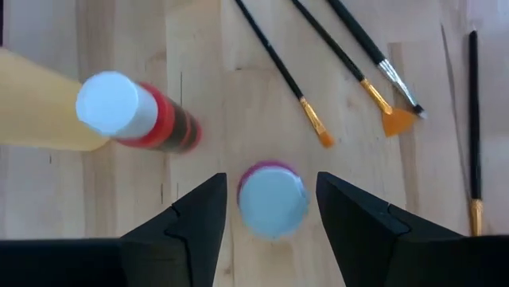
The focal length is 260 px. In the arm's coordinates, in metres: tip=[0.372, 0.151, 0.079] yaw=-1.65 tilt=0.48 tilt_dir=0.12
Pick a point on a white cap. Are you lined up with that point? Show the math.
White cap: at (271, 198)
Spot straight below the gripper: (278, 185)
Offset right in the picture ≈ -0.003 m
Offset up in the picture ≈ -0.004 m
Picture right, in the arm's axes = (cos(yaw), sin(yaw)) = (cos(-1.65), sin(-1.65)) = (-0.079, -0.997)
Picture up, in the arm's axes = (-sin(yaw), cos(yaw)) = (0.997, -0.079)
Move = offset right × picture right + offset up × picture up = -0.003 × (-0.079, -0.997) + (-0.004) × (0.997, -0.079) = (-0.004, 0.003) m
Target = tip + move = (0.372, 0.151) + (-0.004, 0.003) = (0.368, 0.154) m
Distance to move = √((-0.004)² + 0.003²) = 0.005 m
Lined up (within 0.02 m)? 0.005 < 0.02, so yes
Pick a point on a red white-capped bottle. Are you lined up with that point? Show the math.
Red white-capped bottle: at (130, 112)
Spot straight below the gripper: (278, 185)
Offset right in the picture ≈ -0.061 m
Offset up in the picture ≈ 0.030 m
Picture right, in the arm's axes = (cos(yaw), sin(yaw)) = (cos(-1.65), sin(-1.65)) = (-0.079, -0.997)
Picture up, in the arm's axes = (-sin(yaw), cos(yaw)) = (0.997, -0.079)
Move = offset right × picture right + offset up × picture up = -0.061 × (-0.079, -0.997) + 0.030 × (0.997, -0.079) = (0.035, 0.058) m
Target = tip + move = (0.372, 0.151) + (0.035, 0.058) = (0.407, 0.209) m
Distance to move = √(0.035² + 0.058²) = 0.068 m
Lined up (within 0.02 m)? 0.068 ≥ 0.02, so no
